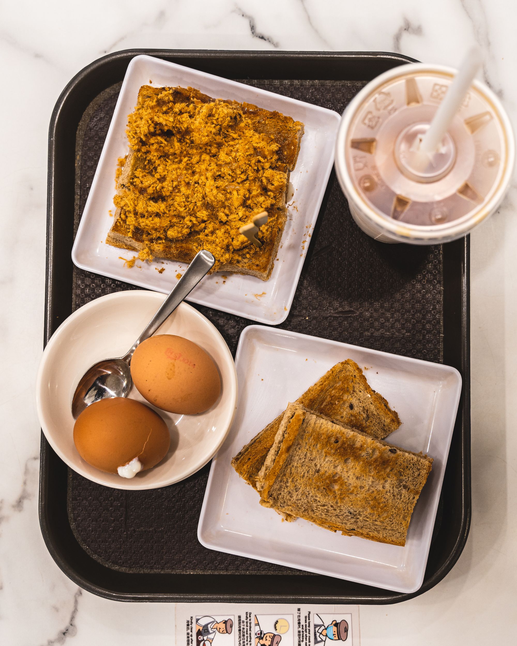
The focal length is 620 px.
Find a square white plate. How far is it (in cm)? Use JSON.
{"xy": [213, 285], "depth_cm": 40.8}
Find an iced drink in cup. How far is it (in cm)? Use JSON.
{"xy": [401, 167], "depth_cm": 32.7}
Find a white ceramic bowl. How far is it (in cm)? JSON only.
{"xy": [115, 339], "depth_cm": 40.3}
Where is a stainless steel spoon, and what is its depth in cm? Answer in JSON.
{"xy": [119, 366], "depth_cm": 40.0}
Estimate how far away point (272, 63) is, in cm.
41.1
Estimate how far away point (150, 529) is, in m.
0.418
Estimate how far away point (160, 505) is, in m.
0.418
